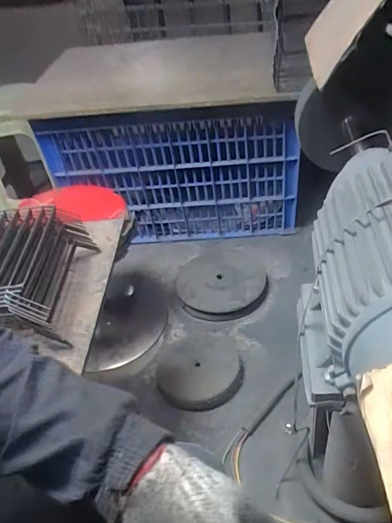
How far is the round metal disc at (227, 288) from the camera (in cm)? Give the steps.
Opposite edges: (175, 284), (268, 284)
True size ≈ 29.9 cm
Size in pixels = 268 − 175 = 93 px
Focal length ≈ 430 px
Distance from the camera = focal length × true size ÷ size in pixels = 430 × 29.9 ÷ 93 = 138.2 cm
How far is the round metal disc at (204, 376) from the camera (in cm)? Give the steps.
Opposite edges: (155, 373), (243, 372)
True size ≈ 24.1 cm
Size in pixels = √((243 − 155)² + (373 − 372)²) = 88 px
Distance from the camera = focal length × true size ÷ size in pixels = 430 × 24.1 ÷ 88 = 117.8 cm
